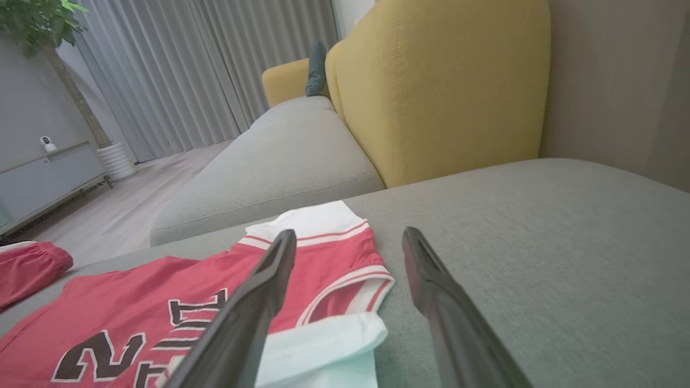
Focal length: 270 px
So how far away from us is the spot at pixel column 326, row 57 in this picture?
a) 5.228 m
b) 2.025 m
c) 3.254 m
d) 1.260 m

b) 2.025 m

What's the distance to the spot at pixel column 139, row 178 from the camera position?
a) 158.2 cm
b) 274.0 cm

b) 274.0 cm

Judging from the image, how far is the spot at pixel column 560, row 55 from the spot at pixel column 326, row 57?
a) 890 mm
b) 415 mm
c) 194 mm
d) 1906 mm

d) 1906 mm

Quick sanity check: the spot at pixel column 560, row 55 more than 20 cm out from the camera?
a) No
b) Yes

b) Yes

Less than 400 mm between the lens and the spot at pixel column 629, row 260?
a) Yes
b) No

a) Yes

